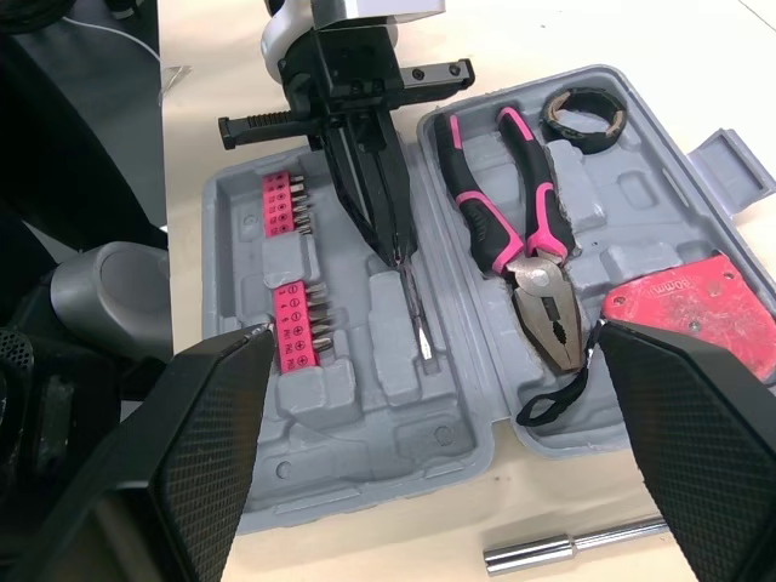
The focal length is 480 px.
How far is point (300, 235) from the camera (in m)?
0.24
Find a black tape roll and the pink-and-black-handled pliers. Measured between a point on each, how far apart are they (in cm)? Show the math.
Black tape roll: pixel (586, 100), depth: about 26.5 cm
Pink-and-black-handled pliers: pixel (531, 263), depth: about 21.6 cm
Offset in the image plane: about 10.6 cm
Depth offset = 26.5 - 21.6 = 4.9 cm
Distance = sqrt(offset in the image plane^2 + depth offset^2) = sqrt(10.6^2 + 4.9^2) = 11.7 cm
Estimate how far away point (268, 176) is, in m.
0.27
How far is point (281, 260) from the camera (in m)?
0.24
